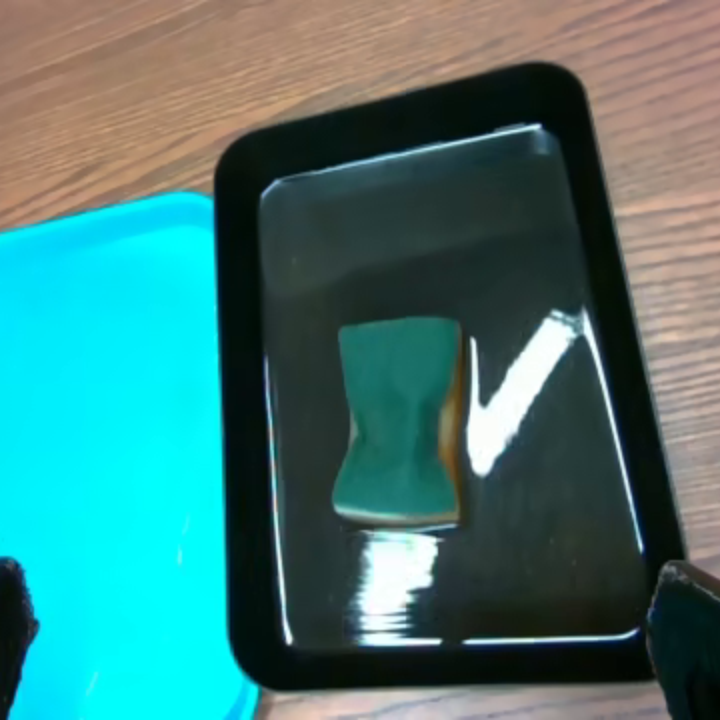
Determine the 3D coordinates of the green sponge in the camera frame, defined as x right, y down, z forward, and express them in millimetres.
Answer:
(31, -2, 301)
